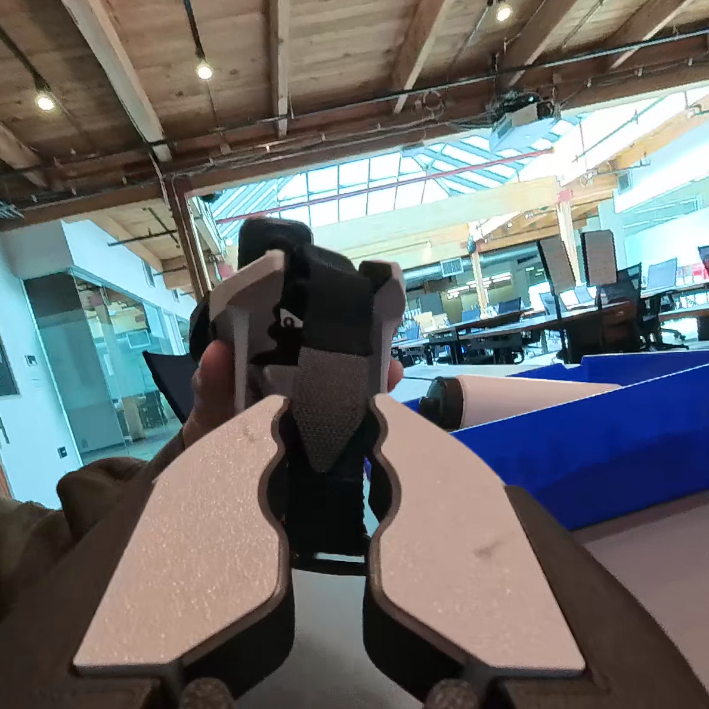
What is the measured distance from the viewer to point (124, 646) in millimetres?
58

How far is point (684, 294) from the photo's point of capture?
4.937 meters

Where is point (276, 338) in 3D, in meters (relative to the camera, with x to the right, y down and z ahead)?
(-0.029, -0.004, 0.177)

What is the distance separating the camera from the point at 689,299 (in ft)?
17.067

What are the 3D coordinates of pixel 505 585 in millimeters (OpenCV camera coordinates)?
(23, 36, 71)

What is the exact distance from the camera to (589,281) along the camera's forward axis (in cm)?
302.6

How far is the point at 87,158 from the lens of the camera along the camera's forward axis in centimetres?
472.4

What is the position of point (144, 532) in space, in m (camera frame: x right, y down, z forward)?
(-0.037, 0.031, 0.077)

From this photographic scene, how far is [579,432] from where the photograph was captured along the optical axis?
1.163 ft

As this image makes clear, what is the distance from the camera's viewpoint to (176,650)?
58mm

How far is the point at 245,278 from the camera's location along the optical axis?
165 mm

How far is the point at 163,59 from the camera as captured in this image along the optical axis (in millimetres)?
4177
